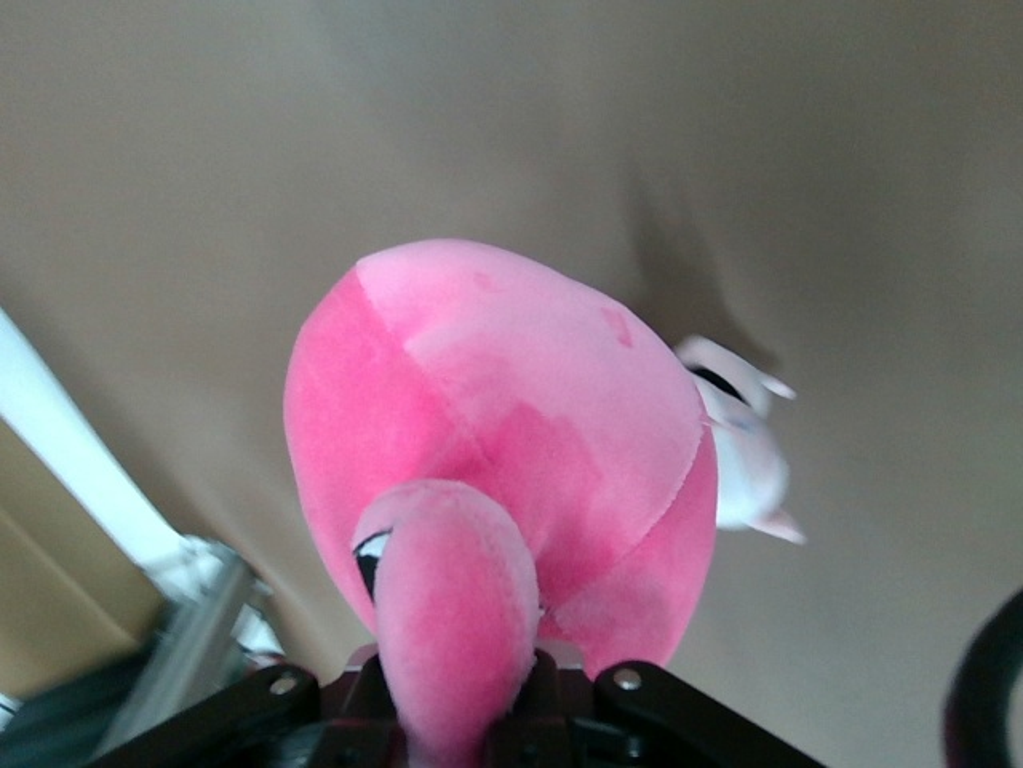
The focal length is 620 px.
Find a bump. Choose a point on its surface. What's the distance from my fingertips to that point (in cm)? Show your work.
Where the fingertips would meet: pixel (474, 612), depth ≈ 16.4 cm
Bump: pixel (454, 616), depth ≈ 10.2 cm
Forward = object depth - fingertip depth = 10.2 - 16.4 = -6.2 cm
Right of the fingertips ≈ 0.1 cm
Down from the fingertips ≈ -2.2 cm
Total distance = √(forward² + right² + down²) = √((-6.2)² + 0.1² + (-2.2)²) = 6.6 cm
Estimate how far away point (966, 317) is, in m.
0.579
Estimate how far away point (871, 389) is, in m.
0.606
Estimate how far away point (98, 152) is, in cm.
47.5
